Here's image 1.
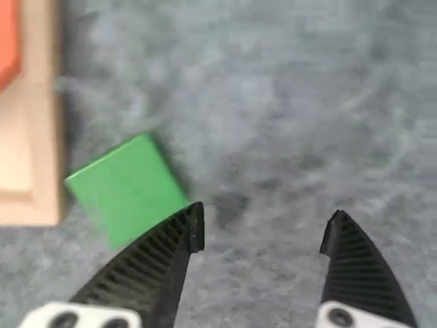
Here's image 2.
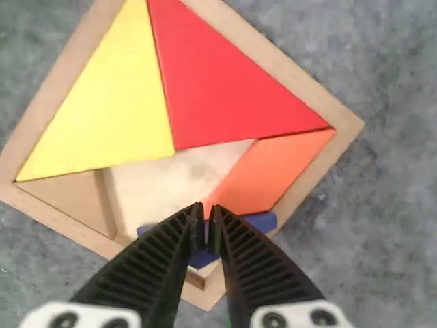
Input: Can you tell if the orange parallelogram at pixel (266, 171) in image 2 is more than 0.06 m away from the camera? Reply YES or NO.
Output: YES
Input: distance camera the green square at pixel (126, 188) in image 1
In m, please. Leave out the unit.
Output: 0.124
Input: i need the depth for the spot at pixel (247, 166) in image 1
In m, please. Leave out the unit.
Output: 0.135
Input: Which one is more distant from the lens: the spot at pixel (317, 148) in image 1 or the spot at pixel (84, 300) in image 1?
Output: spot at pixel (317, 148) in image 1
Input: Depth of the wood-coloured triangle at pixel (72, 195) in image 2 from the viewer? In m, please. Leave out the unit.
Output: 0.135
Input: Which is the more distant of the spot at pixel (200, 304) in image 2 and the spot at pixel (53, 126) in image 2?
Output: spot at pixel (200, 304) in image 2
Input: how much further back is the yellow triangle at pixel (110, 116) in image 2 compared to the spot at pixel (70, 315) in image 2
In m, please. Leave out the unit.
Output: 0.057
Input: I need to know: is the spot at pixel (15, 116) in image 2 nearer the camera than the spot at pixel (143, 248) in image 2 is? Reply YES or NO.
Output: NO
